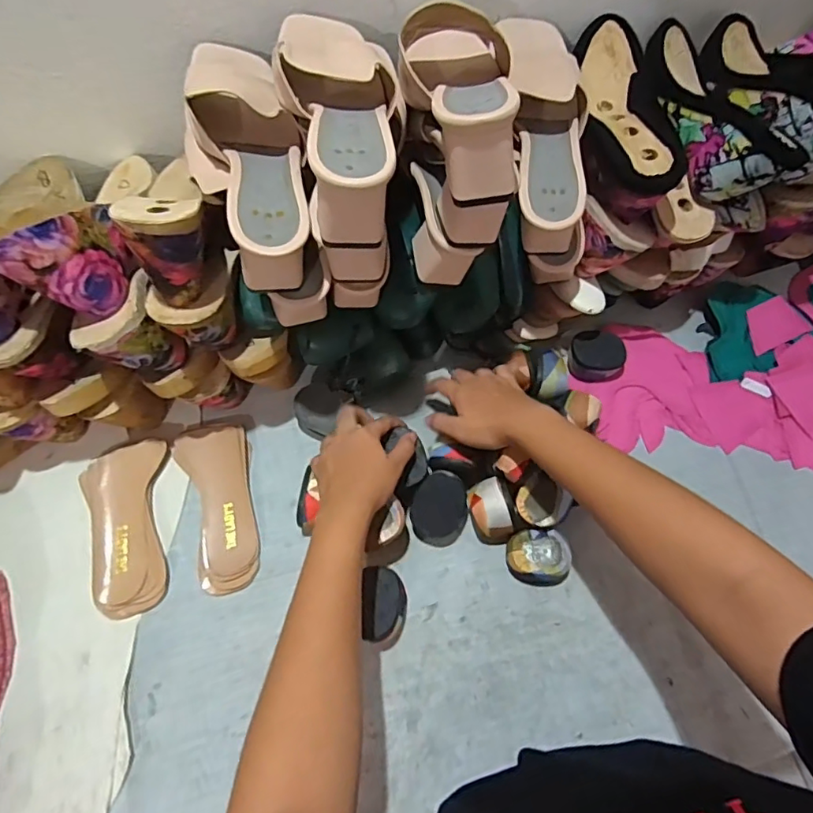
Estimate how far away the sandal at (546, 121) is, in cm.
51.2
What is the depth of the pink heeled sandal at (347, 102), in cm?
41.4
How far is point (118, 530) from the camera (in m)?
0.529
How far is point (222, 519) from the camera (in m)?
0.554
